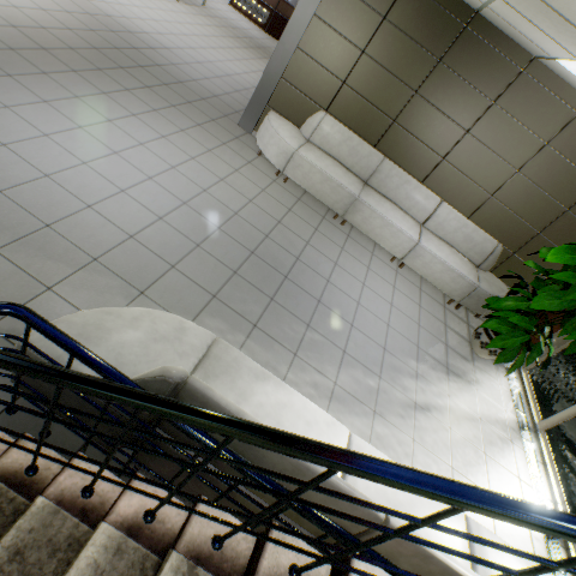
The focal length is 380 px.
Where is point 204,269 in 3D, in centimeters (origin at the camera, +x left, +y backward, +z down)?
(87, -400, -20)

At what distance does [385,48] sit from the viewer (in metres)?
5.65

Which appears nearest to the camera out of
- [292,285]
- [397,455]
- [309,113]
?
[397,455]

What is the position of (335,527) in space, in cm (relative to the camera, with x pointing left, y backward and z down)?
(-22, -186, 113)

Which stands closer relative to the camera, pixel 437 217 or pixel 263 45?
pixel 437 217

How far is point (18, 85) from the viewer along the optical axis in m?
4.36

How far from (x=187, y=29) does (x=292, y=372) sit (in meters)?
9.26

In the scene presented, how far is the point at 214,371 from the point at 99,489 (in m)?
0.88

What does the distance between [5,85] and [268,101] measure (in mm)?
3771

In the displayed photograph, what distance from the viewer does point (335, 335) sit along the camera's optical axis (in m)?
4.43

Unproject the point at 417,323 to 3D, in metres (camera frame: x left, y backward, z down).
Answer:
(-1.86, -5.59, 0.51)

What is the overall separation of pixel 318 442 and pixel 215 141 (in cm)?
579

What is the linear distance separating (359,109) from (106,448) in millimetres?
5913

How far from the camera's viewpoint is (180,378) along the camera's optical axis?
1810mm

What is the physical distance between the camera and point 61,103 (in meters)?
4.56

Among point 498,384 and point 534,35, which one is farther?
point 498,384

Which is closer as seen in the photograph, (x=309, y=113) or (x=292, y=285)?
(x=292, y=285)

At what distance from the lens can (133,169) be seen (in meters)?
4.47

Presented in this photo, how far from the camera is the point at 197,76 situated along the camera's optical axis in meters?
7.45

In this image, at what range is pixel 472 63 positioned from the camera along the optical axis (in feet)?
17.8

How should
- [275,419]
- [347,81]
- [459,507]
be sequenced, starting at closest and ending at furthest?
1. [459,507]
2. [275,419]
3. [347,81]

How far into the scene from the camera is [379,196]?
6.44 meters

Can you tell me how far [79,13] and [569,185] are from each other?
28.0 feet
